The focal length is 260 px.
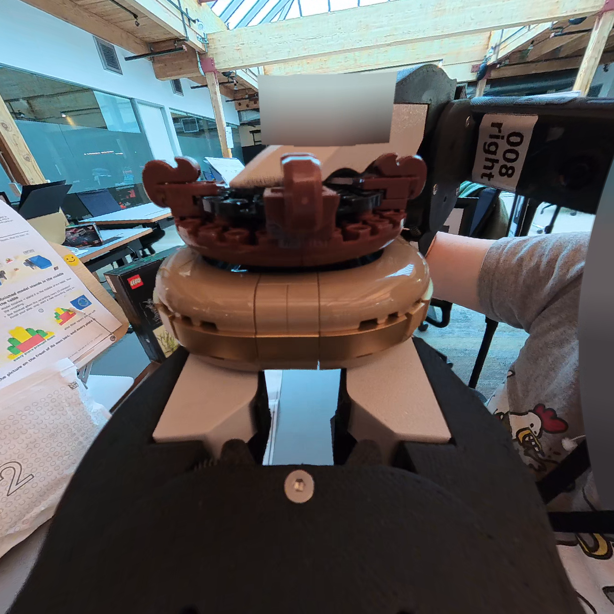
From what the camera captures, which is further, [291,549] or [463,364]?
[463,364]

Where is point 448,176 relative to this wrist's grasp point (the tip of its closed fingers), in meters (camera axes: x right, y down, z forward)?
(0.086, -0.064, 0.002)

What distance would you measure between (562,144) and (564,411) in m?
0.304

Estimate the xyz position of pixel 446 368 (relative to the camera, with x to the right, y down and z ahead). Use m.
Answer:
(0.043, 0.019, 0.080)

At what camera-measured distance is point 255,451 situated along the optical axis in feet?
1.471

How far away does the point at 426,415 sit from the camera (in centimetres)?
6.7

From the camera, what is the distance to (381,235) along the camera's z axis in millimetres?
71

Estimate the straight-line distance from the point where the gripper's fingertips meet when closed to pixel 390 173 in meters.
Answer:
0.083

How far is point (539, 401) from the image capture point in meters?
0.318

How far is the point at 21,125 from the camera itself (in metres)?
3.524

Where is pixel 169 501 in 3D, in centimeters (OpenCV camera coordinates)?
(-2.6, 3.6, 4.8)

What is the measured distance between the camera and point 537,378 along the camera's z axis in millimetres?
325

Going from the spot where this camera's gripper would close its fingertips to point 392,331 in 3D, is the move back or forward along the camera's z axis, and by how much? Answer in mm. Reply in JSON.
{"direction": "back", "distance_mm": 81}

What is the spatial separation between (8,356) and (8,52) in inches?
213.94

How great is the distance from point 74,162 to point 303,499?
607.0cm

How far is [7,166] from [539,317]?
374.5 centimetres

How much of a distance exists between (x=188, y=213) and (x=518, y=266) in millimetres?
394

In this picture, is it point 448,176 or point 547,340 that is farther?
point 547,340

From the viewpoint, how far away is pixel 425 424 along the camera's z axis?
6.5cm

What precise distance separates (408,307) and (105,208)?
386.2 cm

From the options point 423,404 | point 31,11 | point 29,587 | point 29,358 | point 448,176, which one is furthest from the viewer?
point 31,11

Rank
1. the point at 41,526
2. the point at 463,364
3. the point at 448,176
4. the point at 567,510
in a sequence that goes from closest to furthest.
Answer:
the point at 448,176 → the point at 567,510 → the point at 41,526 → the point at 463,364

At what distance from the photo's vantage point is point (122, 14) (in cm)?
437.2

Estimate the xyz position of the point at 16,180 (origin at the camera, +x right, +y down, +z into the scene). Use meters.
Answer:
(-2.627, -1.146, 2.329)

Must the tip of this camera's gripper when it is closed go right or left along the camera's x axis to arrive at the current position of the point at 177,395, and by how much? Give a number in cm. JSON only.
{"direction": "left", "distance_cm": 3.6}

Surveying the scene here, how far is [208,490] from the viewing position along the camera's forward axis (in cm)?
5.0

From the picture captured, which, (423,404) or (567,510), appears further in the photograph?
(567,510)
